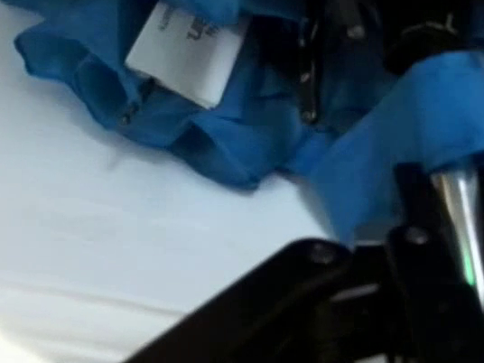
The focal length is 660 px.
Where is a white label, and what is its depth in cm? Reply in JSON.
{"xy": [182, 52], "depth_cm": 18.8}
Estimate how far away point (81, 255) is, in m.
0.181
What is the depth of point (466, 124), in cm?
15.2
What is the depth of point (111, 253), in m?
0.182
